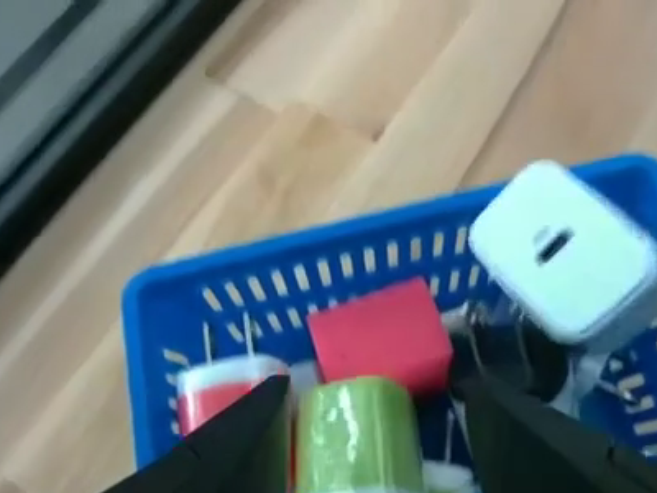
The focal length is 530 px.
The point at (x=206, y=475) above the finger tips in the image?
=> no
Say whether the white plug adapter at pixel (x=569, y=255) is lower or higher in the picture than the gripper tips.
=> higher
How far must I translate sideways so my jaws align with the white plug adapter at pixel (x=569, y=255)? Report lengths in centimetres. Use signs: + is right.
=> 4
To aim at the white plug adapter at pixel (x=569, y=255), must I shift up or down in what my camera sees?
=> up
